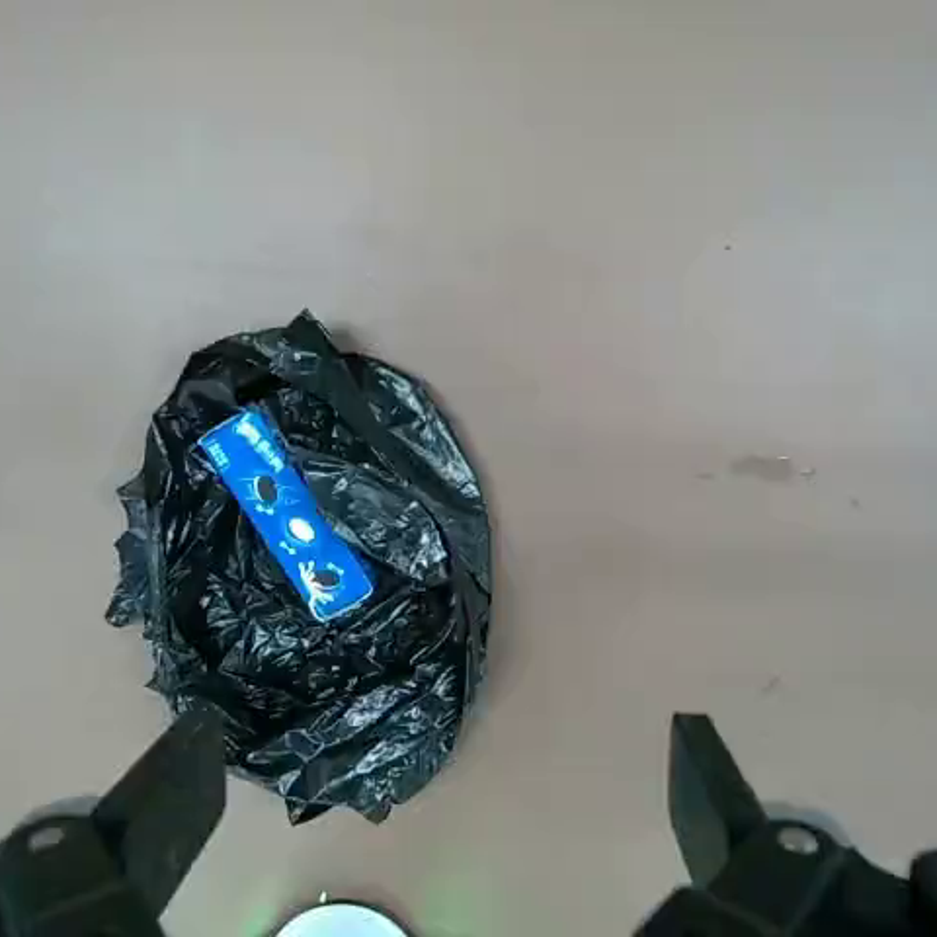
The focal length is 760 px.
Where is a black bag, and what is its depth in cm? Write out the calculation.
Pixel: (342, 711)
Edge pixels: (158, 408), (464, 713)
Apparent size = √((464 - 158)² + (713 - 408)²) = 432 px
Physical size ≈ 34.9 cm
Depth = focal length × physical size / apparent size = 760 × 34.9 / 432 = 61.4 cm
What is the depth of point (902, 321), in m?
0.65
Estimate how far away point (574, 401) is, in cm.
65.0
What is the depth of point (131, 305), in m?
0.62
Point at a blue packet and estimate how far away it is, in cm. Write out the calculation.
Pixel: (246, 453)
Edge pixels: (227, 421), (349, 610)
Apparent size = √((349 - 227)² + (610 - 421)²) = 225 px
Physical size ≈ 17.7 cm
Depth = focal length × physical size / apparent size = 760 × 17.7 / 225 = 59.8 cm
